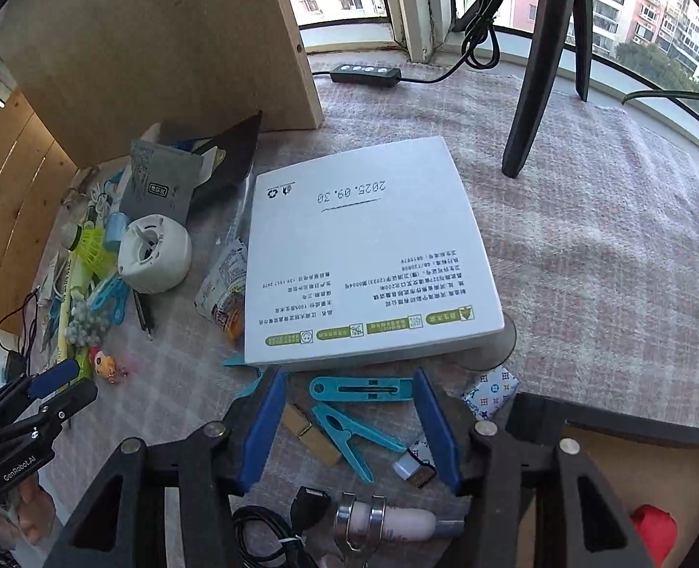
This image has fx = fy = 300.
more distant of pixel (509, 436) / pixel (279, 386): Pixel (279, 386).
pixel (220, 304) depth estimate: 179 millimeters.
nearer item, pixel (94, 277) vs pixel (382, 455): Pixel (382, 455).
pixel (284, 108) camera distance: 213 millimeters.
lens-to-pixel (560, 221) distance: 161 millimeters.
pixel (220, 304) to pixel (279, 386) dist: 95 millimeters.
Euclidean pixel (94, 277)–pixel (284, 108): 267 millimeters.
